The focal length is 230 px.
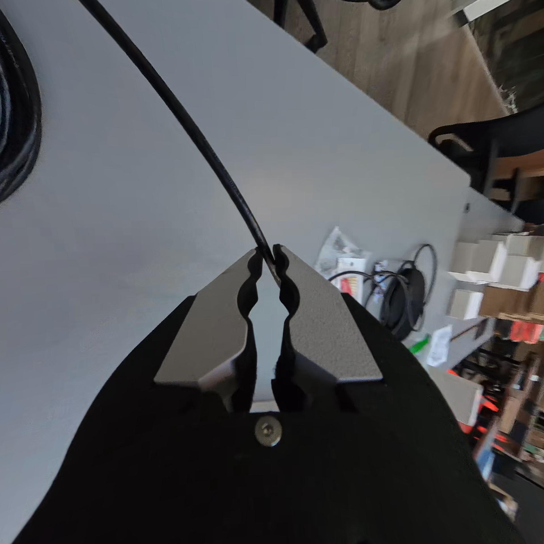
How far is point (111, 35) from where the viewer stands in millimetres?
95

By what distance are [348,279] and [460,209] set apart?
568 millimetres

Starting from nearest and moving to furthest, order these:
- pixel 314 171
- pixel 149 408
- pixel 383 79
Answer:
pixel 149 408
pixel 314 171
pixel 383 79

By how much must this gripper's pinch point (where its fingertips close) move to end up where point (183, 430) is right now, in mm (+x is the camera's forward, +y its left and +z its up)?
(-103, 18, -48)

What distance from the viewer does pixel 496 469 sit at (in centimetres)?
431.6

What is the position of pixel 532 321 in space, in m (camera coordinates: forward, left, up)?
(1.083, -1.235, -0.235)

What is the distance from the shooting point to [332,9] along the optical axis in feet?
3.865

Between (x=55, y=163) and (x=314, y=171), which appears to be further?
(x=314, y=171)

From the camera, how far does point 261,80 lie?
257mm

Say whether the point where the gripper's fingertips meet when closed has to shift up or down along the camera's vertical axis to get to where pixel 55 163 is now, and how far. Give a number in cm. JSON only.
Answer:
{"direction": "up", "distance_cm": 7.0}

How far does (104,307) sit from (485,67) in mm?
3988

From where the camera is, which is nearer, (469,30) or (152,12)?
(152,12)

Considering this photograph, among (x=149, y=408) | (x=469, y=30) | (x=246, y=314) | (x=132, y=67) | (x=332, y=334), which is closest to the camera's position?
(x=149, y=408)

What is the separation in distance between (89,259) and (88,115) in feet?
0.378

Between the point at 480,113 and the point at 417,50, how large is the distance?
63.83 inches

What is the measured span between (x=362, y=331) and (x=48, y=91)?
26.0 centimetres

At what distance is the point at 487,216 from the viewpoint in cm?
93.2

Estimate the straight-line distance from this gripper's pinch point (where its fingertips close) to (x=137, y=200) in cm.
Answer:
14.5

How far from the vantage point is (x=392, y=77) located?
1565mm

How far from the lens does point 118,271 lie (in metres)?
0.213

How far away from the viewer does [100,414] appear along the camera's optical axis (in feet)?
0.187

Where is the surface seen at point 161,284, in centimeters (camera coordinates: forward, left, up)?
(23.7, 11.5, -1.3)

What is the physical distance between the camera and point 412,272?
1.792ft

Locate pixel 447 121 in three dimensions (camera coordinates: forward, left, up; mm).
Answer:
(2157, -1662, 1423)

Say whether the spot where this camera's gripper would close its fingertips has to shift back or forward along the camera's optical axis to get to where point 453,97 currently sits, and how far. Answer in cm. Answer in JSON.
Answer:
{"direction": "forward", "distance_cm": 198.7}

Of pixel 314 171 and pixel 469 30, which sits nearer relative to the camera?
pixel 314 171

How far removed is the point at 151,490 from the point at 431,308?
34.73 inches
